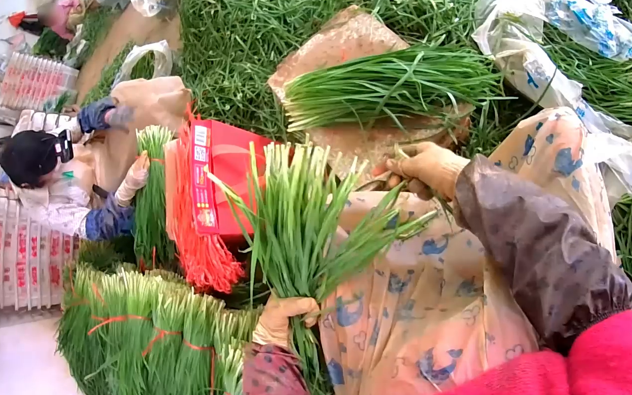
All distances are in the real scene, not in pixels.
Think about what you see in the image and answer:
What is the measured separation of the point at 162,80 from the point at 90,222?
65.3cm

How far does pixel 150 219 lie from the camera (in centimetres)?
90.5

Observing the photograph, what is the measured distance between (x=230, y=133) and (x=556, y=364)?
2.566ft

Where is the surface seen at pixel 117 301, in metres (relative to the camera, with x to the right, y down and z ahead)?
(-0.547, 0.256, 0.662)

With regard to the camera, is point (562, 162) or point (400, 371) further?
point (562, 162)

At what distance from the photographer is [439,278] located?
0.429m

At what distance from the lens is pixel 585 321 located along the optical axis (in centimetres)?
16.4

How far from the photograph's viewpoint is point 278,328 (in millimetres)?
424

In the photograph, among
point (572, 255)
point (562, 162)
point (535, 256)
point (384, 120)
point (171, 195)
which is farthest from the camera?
point (171, 195)

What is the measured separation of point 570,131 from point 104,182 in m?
1.350

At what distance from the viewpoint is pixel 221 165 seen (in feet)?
2.237

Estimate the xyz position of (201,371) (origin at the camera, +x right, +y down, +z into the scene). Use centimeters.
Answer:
(-27.1, 37.9, 57.1)

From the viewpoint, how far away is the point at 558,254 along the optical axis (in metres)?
0.209

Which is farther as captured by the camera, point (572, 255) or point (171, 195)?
point (171, 195)

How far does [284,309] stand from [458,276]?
10.58 inches

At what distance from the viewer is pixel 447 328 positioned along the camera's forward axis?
286 mm

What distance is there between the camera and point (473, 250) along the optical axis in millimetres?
445

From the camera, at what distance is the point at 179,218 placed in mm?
680

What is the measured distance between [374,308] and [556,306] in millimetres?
264

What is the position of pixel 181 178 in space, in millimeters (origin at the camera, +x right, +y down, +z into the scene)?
(-327, -53, 692)

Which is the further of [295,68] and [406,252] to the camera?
[295,68]

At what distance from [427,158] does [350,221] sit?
6.83 inches

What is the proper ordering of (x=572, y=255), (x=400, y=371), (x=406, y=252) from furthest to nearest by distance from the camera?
(x=406, y=252) → (x=400, y=371) → (x=572, y=255)
